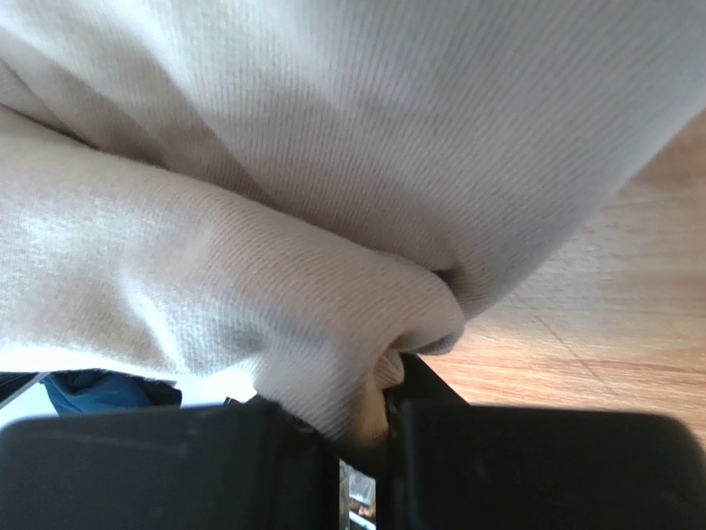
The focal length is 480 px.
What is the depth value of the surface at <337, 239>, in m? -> That's 0.090 m.
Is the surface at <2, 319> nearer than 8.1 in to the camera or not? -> Yes
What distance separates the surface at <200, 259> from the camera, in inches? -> That's 3.3 in.
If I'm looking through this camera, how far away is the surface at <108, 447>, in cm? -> Somewhere near 3.3 cm.
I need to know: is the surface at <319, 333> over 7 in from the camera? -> No
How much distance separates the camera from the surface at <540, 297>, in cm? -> Somewhere near 10.0 cm.
